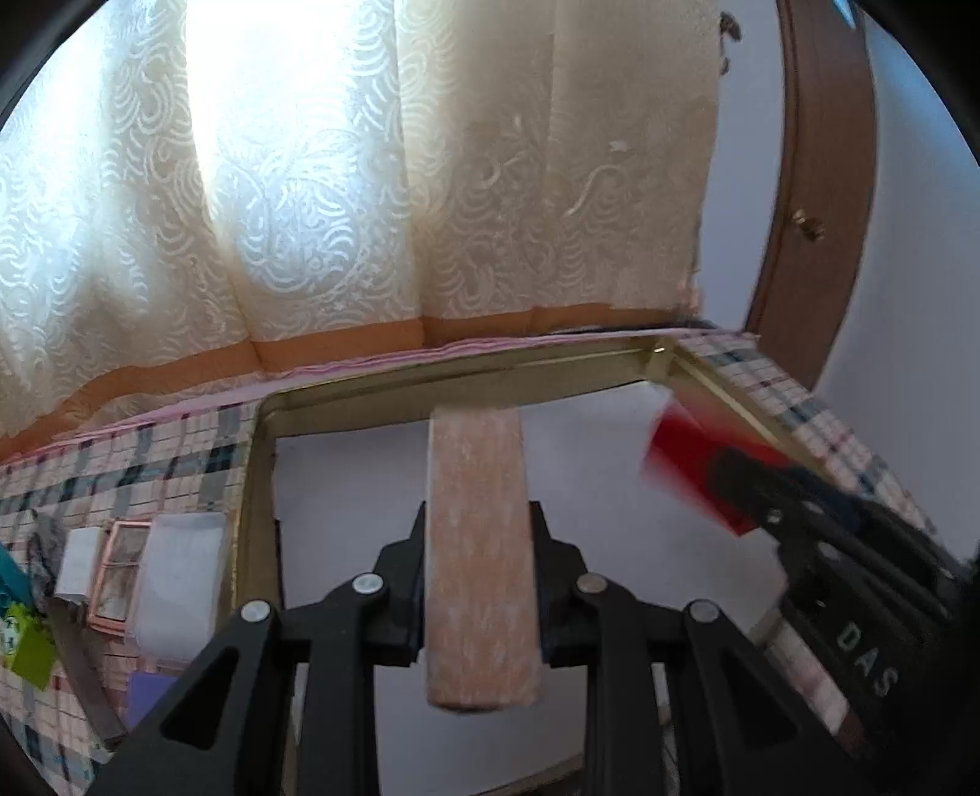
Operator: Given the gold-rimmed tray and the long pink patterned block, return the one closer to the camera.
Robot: long pink patterned block
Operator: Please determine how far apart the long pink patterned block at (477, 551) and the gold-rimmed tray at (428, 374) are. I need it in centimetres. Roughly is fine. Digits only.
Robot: 15
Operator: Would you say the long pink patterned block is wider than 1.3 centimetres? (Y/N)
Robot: Y
